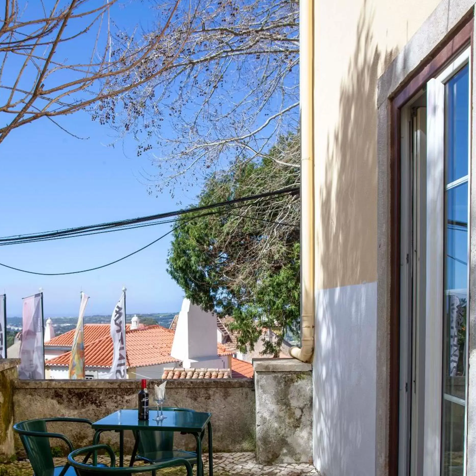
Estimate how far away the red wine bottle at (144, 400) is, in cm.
389.5
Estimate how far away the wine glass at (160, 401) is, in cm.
405.1
